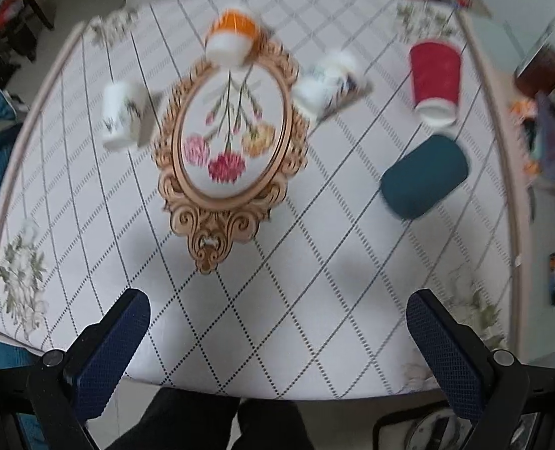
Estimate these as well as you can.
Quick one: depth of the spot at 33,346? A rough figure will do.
about 0.31m
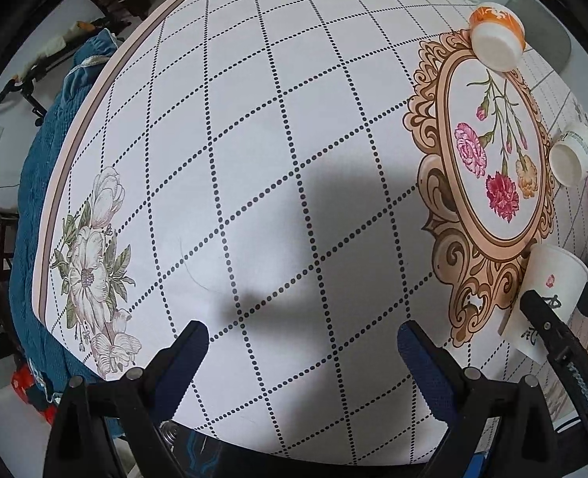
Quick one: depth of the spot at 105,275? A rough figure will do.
about 0.18m
